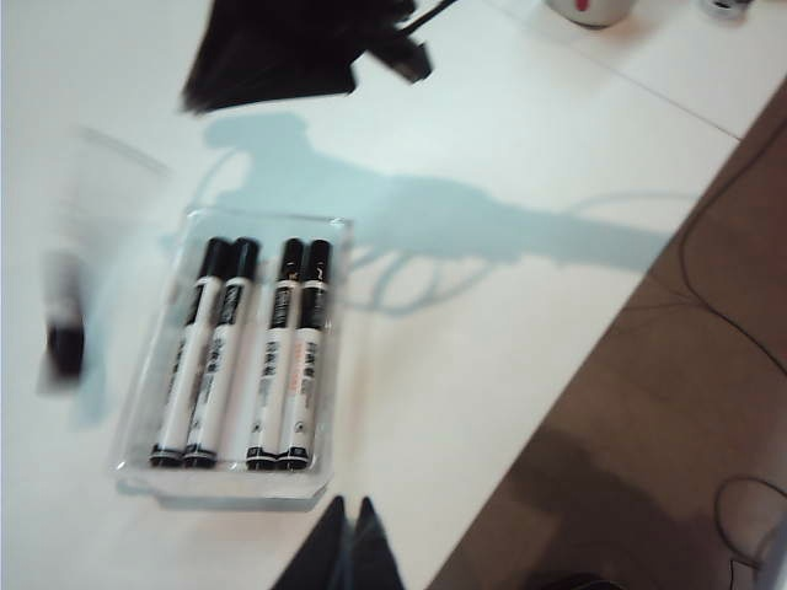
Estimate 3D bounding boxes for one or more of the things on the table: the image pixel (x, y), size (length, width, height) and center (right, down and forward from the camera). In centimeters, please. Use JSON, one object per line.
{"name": "clear plastic tray", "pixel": [140, 416], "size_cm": [18.7, 10.9, 3.3], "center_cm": [-8.4, 2.4, 32.7]}

